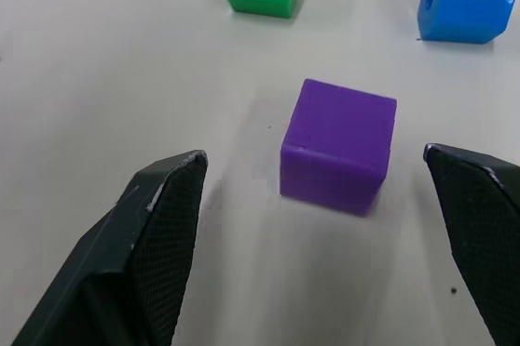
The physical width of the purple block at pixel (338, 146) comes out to 0.03 m.
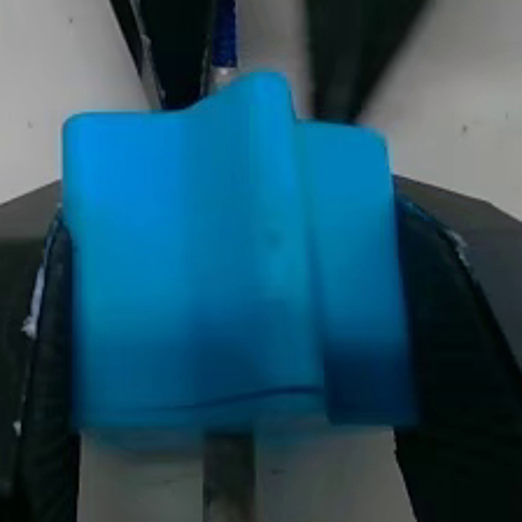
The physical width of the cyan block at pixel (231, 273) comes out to 0.03 m.
